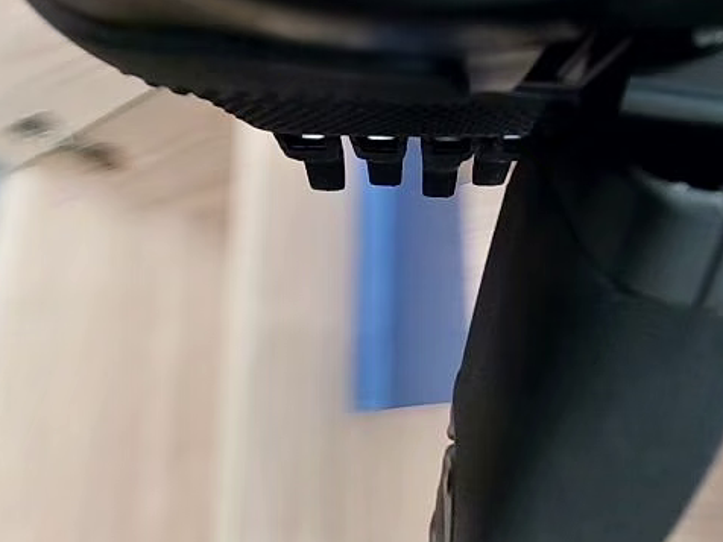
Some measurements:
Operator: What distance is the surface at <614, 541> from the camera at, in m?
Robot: 0.061
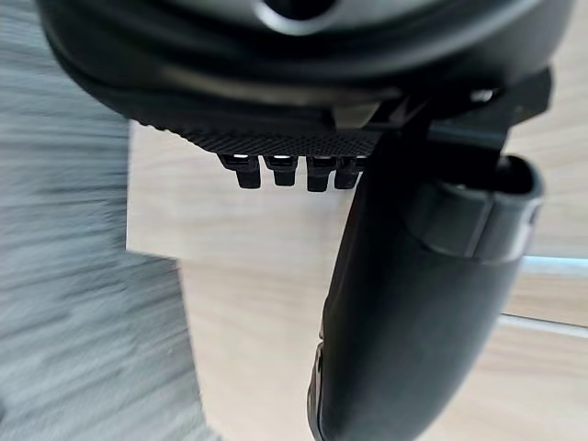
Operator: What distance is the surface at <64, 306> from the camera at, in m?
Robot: 0.515
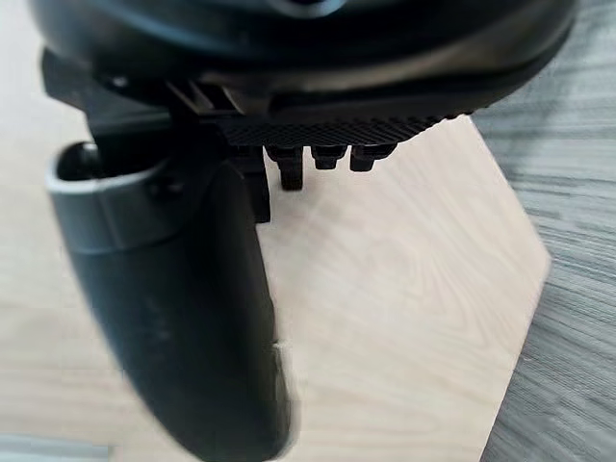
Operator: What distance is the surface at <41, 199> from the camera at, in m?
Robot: 0.172
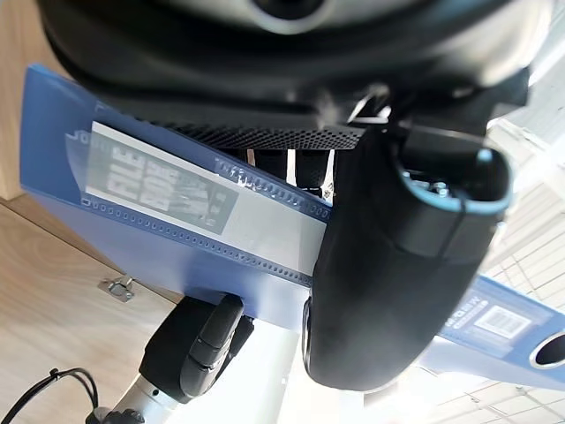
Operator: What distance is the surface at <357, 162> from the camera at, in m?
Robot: 0.061
